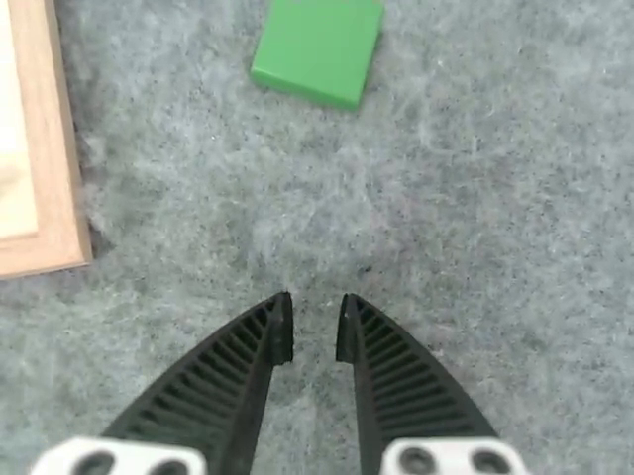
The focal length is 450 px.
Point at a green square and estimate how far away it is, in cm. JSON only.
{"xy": [313, 54], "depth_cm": 14.2}
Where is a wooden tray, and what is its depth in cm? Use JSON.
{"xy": [43, 225], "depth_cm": 12.8}
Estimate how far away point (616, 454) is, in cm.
15.7
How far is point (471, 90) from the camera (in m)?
0.161
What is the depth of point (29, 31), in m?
0.128
